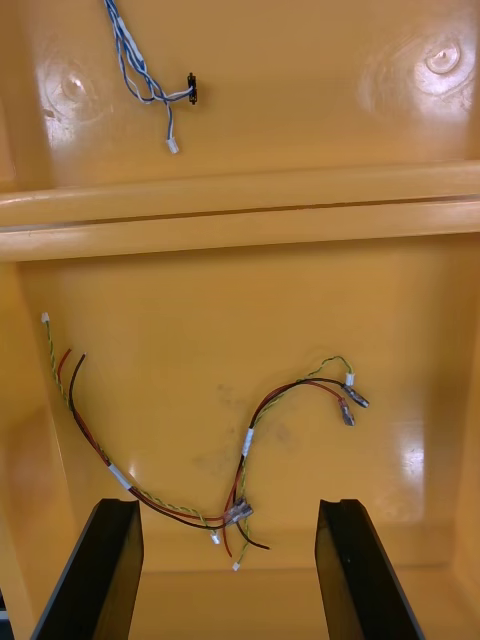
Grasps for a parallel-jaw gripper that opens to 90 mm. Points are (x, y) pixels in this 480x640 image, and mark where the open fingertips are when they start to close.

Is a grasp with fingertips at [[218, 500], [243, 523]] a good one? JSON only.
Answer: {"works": true}

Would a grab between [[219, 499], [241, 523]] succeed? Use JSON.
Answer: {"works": true}

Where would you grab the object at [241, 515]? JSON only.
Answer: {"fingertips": [[217, 498], [243, 525]]}

